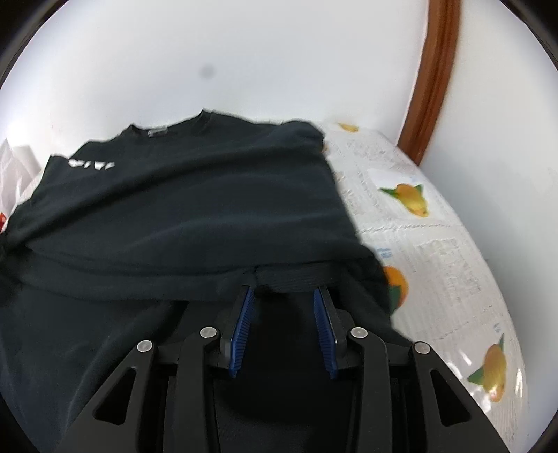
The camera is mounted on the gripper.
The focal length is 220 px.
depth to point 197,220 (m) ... 0.154
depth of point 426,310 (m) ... 0.148
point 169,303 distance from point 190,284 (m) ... 0.021
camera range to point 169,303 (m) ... 0.126
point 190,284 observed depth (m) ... 0.131
